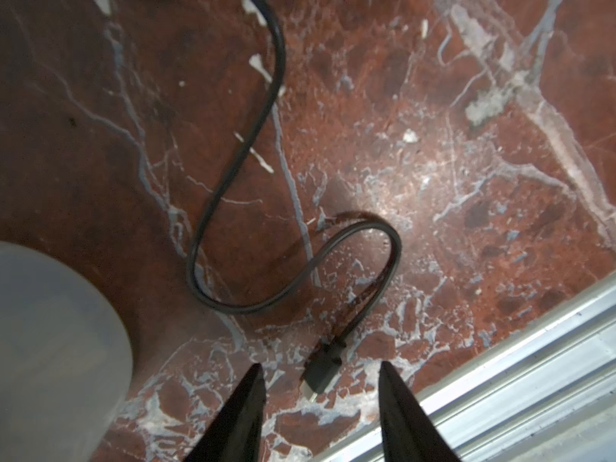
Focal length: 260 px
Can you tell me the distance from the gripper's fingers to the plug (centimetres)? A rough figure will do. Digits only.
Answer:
1
